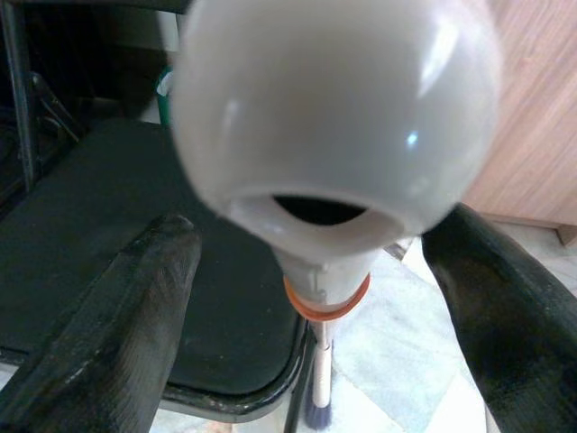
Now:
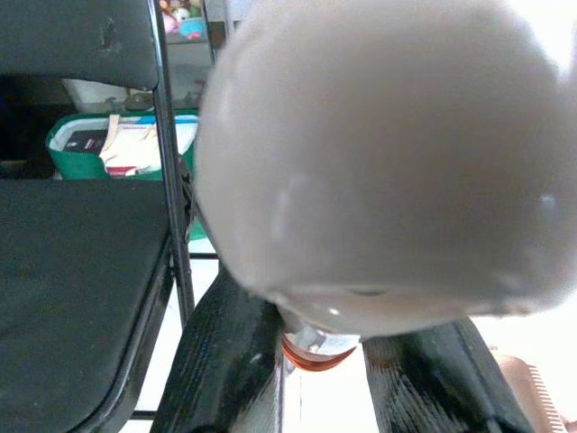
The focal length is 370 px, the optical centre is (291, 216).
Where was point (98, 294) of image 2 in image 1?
[265, 258]
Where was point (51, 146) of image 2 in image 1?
[158, 91]
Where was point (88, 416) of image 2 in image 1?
[274, 379]
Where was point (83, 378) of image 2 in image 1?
[263, 341]
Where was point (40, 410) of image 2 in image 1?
[229, 364]
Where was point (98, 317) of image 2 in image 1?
[268, 282]
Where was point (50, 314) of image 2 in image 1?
[221, 270]
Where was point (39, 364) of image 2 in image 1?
[219, 319]
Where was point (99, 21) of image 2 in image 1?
out of view
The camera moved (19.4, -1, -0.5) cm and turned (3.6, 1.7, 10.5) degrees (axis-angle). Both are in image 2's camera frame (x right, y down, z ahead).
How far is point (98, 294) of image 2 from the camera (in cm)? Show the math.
In image 1: (265, 258)
Lens distortion: small
With the camera's turn undone = (265, 258) rotated by (-3.6, -1.7, -10.5) degrees = (264, 287)
Disparity in x = 264 - 98 = 166 px
Pixels from centre = 264 - 291 = -27 px
Depth = (focal length * move right - pixels from centre * move ahead) / disparity = (370 * 19.4 - (-27) * (-0.5)) / 166 = (7178 - 13.5) / 166 = 7164.5 / 166 = 43.2 cm
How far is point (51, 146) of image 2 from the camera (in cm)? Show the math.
In image 1: (158, 91)
Lens distortion: small
With the camera's turn undone = (158, 91) rotated by (-3.6, -1.7, -10.5) degrees = (129, 142)
Disparity in x = 129 - 51 = 78 px
Pixels from centre = 129 - 291 = -162 px
Depth = (focal length * move right - pixels from centre * move ahead) / disparity = (370 * 19.4 - (-162) * (-0.5)) / 78 = (7178 - 81) / 78 = 7097 / 78 = 91.0 cm
